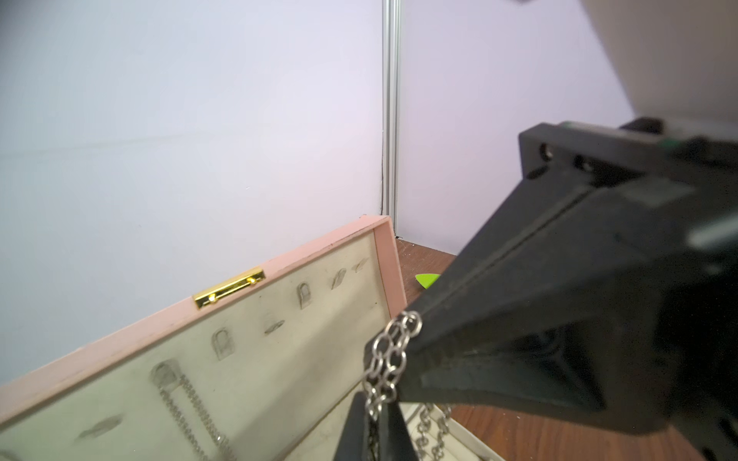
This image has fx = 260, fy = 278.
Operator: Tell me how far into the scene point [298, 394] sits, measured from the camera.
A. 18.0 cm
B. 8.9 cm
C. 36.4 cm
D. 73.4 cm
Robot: A. 18.0 cm
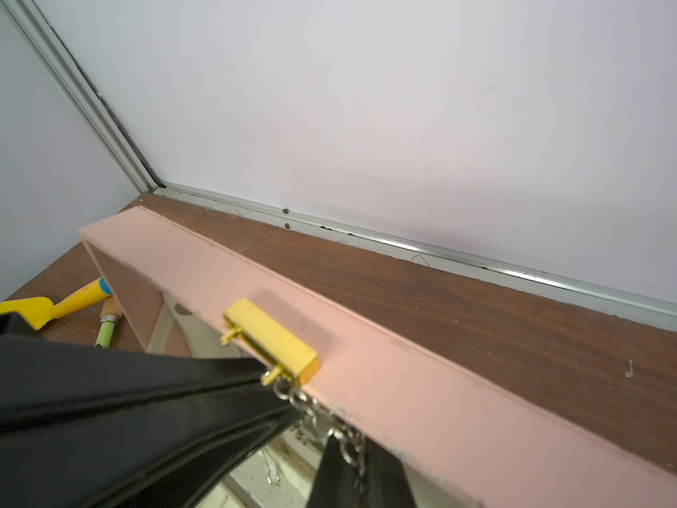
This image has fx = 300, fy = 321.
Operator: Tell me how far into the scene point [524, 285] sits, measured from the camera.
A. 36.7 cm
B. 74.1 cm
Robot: A. 36.7 cm
